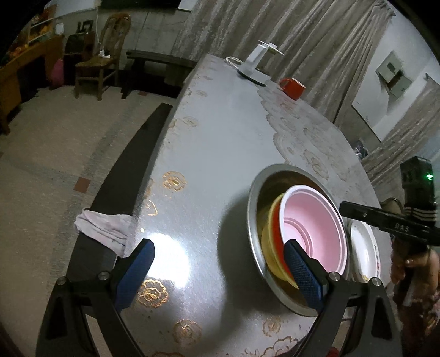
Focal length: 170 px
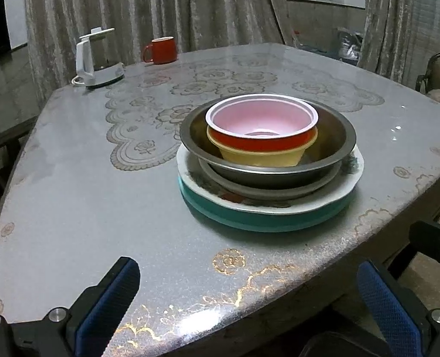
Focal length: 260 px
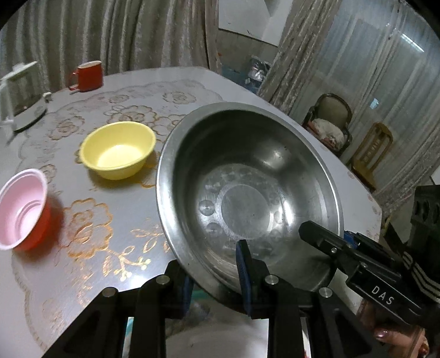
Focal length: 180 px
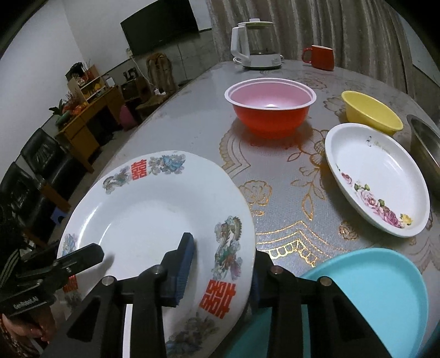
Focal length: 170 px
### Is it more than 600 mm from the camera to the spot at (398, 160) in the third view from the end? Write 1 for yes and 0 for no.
0

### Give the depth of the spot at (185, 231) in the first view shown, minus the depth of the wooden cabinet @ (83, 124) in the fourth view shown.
-1513 mm

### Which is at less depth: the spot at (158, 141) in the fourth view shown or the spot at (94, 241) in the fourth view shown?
the spot at (94, 241) in the fourth view shown

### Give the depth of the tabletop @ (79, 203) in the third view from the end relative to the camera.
289 mm

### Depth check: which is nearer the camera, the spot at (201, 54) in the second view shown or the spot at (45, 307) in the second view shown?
the spot at (45, 307) in the second view shown

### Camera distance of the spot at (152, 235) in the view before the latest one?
195 mm

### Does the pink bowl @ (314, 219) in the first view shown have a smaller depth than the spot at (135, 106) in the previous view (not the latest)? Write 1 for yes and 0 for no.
1

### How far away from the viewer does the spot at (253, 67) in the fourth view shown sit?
409 mm

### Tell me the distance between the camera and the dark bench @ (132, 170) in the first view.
517 mm

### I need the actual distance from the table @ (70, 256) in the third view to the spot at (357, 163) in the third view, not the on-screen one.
2302 mm

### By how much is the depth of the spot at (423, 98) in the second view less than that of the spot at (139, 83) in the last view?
1276 mm

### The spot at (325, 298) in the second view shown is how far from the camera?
227 mm

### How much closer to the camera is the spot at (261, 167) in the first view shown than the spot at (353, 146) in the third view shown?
1487 mm

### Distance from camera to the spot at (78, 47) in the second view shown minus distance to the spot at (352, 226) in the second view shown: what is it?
362 mm

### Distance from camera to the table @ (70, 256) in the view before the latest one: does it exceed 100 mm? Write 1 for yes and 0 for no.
1

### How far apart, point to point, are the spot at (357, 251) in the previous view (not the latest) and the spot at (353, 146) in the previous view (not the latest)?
2298 mm

